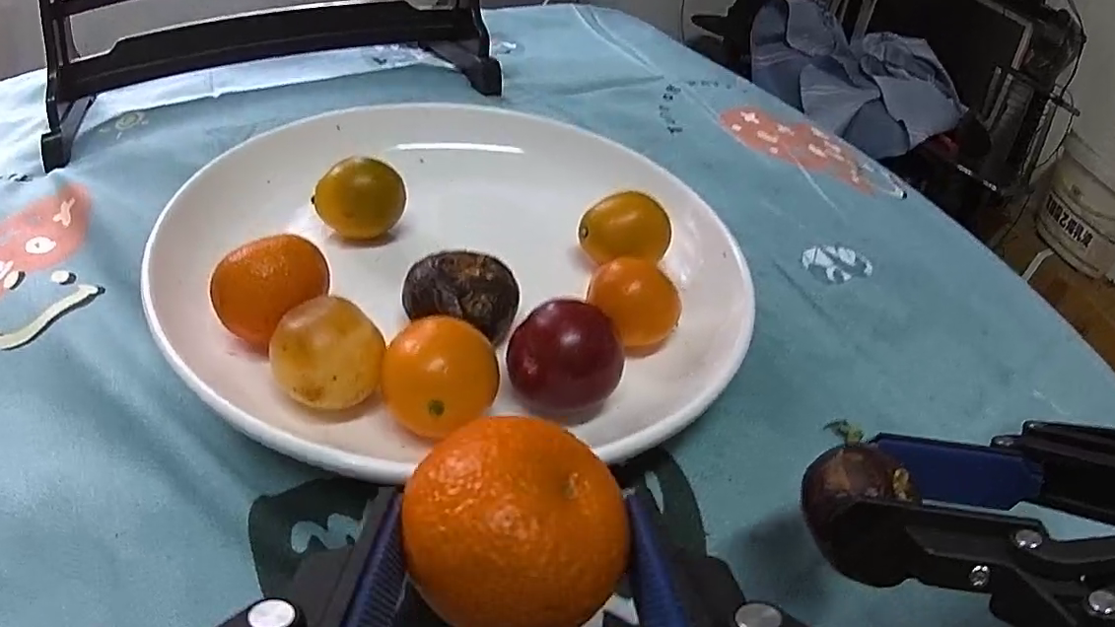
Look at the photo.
<question>If a grasp were aimed at the exact centre of this view, on which side of the gripper would the dark wrinkled fruit at pixel column 849, row 471 be, left or right?</question>
<answer>right</answer>
<question>Which direction, as seen by the camera, would carry the orange at pixel column 515, row 516 toward the dark wrinkled fruit at pixel column 849, row 471 rather than away from it: right or left?</question>
<answer>right</answer>
